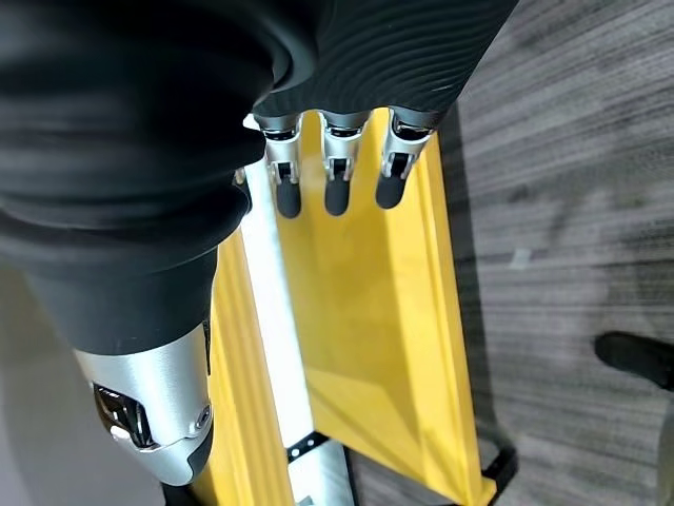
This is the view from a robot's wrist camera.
1. Is the point at (475, 237) more than 19in from where the picture was taken? True or false?
True
2. camera to the point at (45, 298) distance pls
Roughly 2.4in
3. Is the point at (220, 273) farther from the camera than the point at (196, 334), or is it the other way around?
The point at (220, 273)
4. At what distance from the camera does the point at (241, 144) appear?
Roughly 2.4in
5. Which sits in front relative to the camera, the point at (373, 430) or the point at (470, 28)?
The point at (470, 28)
